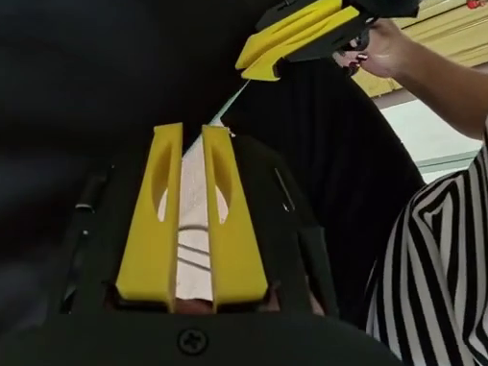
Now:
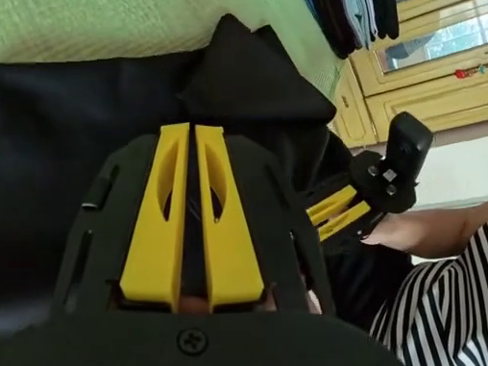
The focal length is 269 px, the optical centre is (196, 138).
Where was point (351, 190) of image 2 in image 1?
moved
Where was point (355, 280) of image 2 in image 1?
[349, 205]
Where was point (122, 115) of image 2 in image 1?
out of view
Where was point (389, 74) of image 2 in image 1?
hidden
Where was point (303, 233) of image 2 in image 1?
on the gripper
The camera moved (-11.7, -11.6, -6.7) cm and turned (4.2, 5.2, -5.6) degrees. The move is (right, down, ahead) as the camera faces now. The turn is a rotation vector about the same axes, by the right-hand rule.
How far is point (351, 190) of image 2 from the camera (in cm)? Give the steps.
Same point in image 1: it moved, so can't triangulate
Estimated depth ~ 22.9 cm
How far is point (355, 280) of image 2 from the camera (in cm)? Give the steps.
Same point in image 1: (349, 205)
Lens distortion: too large to triangulate
Estimated depth ~ 36.7 cm
